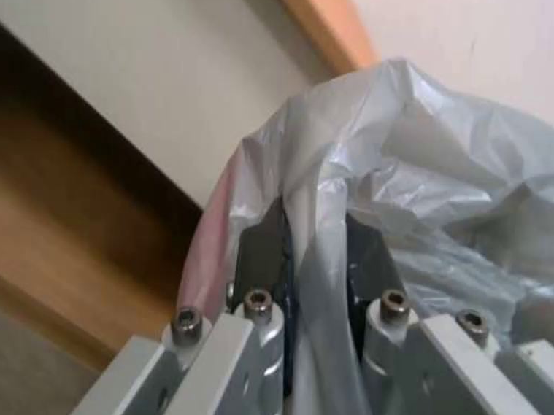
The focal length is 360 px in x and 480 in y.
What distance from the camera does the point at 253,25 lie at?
0.241m

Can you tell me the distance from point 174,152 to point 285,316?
0.710 feet

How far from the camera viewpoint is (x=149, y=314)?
1.564 feet

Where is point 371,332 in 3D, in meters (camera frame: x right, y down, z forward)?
(0.024, 0.024, 0.089)

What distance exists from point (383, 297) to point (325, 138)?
0.185 feet

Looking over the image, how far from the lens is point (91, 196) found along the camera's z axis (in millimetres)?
501

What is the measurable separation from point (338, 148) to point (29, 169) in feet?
1.538

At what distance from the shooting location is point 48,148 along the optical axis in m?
0.486

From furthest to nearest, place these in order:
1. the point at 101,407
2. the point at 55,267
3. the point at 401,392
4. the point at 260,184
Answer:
the point at 55,267
the point at 260,184
the point at 401,392
the point at 101,407

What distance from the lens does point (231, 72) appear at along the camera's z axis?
25.7cm

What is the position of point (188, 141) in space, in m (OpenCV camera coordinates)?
(-0.071, -0.040, 0.284)

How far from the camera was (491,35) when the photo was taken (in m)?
0.553

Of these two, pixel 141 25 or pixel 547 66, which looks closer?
pixel 141 25

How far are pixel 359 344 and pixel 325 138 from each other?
5.9 cm

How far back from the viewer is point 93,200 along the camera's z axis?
0.499 metres

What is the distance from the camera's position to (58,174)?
1.569ft

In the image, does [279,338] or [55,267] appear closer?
[279,338]

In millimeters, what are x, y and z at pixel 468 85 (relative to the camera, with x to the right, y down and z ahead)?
(319, -153, 592)

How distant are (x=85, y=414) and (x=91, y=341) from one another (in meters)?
0.409

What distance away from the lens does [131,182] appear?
56.4 centimetres

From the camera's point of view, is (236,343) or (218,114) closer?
(236,343)

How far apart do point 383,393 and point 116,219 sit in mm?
497

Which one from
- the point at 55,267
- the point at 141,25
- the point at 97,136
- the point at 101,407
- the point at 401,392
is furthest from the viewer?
the point at 97,136
